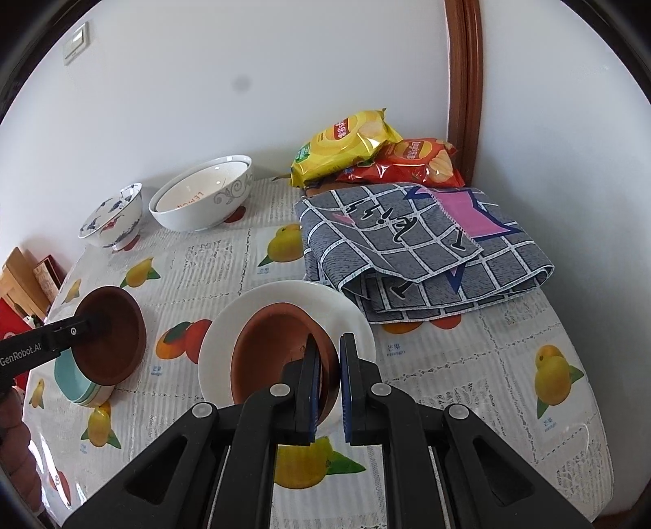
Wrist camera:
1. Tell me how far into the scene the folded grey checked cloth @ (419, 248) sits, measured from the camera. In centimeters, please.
25.1 centimeters.
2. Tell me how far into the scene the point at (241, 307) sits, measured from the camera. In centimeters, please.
18.8 centimeters.
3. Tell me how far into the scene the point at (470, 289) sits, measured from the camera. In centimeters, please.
22.0 centimeters.
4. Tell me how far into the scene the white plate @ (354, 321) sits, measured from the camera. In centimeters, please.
17.2 centimeters.
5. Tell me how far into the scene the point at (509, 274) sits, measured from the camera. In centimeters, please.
20.6 centimeters.
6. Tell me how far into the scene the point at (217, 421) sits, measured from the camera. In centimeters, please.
6.3 centimeters.
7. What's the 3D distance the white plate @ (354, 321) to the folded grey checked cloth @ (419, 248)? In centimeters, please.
12.6 centimeters.
